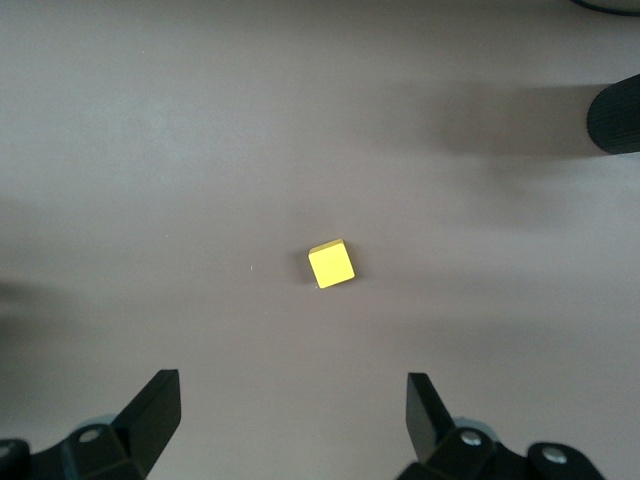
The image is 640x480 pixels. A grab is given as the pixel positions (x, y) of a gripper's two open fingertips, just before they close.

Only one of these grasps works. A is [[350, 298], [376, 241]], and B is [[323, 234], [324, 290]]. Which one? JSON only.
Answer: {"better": "B", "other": "slips"}

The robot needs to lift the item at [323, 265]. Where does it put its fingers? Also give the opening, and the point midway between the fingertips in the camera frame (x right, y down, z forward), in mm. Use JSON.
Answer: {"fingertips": [[307, 269], [355, 253]], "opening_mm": 69, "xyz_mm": [12, 27, 538]}

